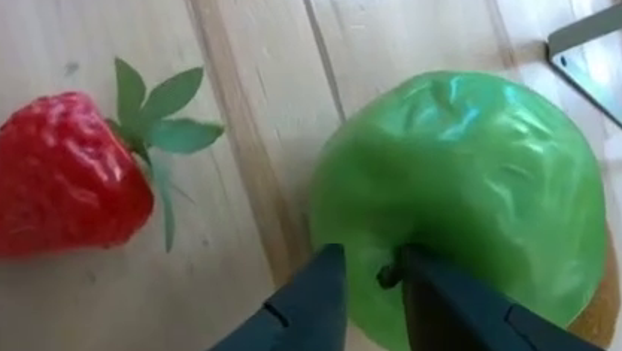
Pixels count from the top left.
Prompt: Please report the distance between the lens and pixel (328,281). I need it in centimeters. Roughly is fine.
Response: 8 cm

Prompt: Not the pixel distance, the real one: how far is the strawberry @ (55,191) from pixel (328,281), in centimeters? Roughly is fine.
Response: 5 cm

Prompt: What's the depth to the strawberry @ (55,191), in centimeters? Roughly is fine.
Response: 9 cm

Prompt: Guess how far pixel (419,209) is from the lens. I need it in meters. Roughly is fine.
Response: 0.10 m

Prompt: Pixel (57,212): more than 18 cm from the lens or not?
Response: no

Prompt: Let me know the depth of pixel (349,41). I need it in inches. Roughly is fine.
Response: 7 in

